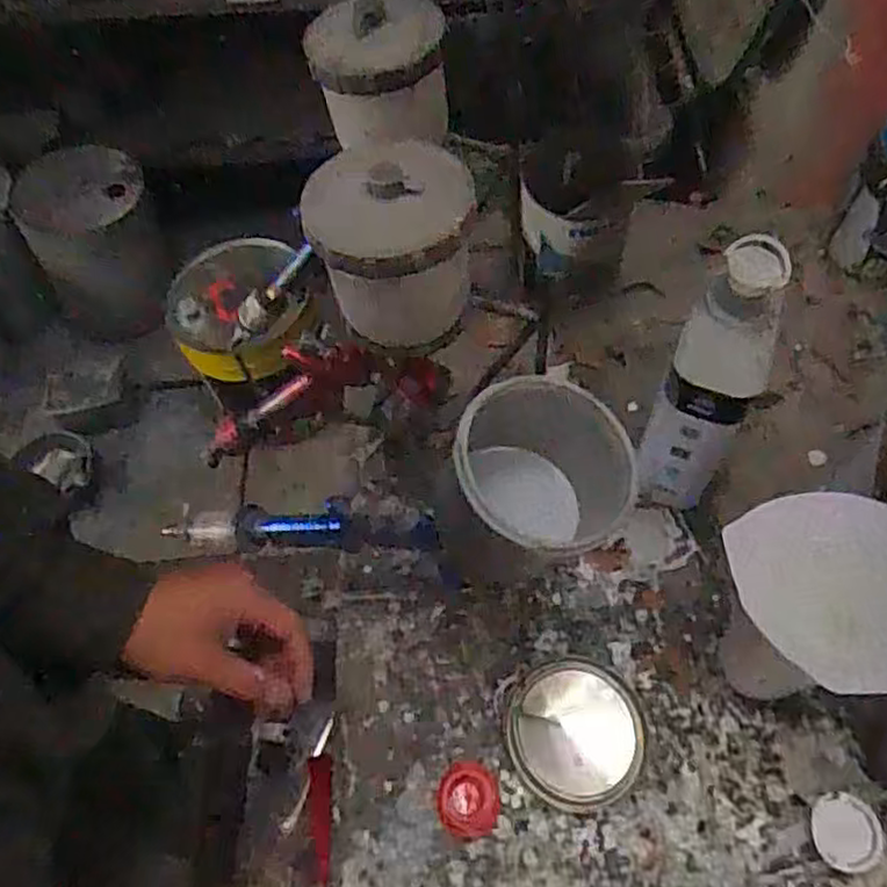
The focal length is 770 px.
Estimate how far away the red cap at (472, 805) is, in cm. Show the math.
Opposite edges: (468, 760), (468, 840)
Physical size ≈ 5.4 cm
Apparent size = 840 - 760 = 80 px
Distance = focal length * physical size / apparent size = 770 * 5.4 / 80 = 52.0 cm
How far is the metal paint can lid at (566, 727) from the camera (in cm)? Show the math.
Opposite edges: (575, 658), (575, 813)
Physical size ≈ 11.0 cm
Apparent size = 813 - 658 = 155 px
Distance = focal length * physical size / apparent size = 770 * 11.0 / 155 = 54.6 cm
